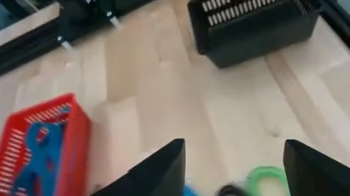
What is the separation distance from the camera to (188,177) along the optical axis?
12.06 inches

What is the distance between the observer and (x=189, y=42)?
42.0 centimetres

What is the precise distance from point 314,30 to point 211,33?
143 millimetres

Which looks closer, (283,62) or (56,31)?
(283,62)

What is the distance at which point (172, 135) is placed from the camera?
344 millimetres

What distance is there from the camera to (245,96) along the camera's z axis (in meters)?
0.330

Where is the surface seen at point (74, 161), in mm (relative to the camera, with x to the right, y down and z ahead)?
(-122, 79, 356)

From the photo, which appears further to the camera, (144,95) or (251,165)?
(144,95)

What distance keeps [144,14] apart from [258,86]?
268 mm

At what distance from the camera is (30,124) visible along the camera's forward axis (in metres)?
0.422

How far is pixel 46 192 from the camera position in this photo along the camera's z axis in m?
0.361

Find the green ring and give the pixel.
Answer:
(269, 186)

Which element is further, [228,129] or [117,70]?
[117,70]

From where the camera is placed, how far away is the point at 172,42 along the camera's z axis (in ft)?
1.432

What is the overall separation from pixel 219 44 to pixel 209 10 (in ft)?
0.169

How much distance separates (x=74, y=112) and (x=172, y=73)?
5.54 inches

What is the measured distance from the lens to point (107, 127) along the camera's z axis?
39.8 cm

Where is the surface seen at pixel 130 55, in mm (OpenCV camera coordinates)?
(-69, -68, 460)

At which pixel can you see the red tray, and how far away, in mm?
(38, 151), 395 mm
